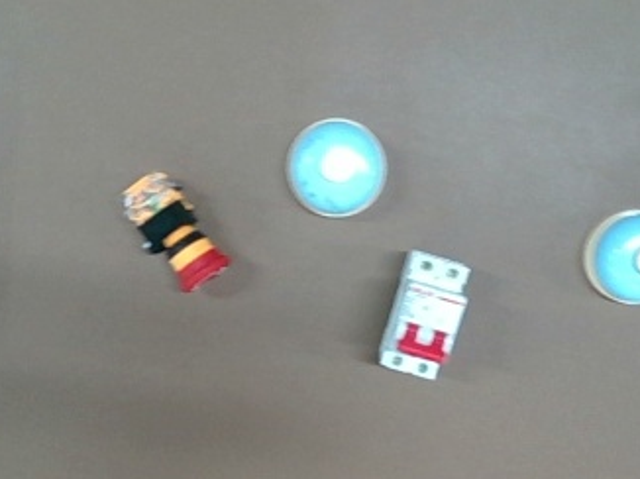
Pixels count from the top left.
Q: What's the end-to-end length of the white breaker in cm?
A: It comes to about 7.7 cm.
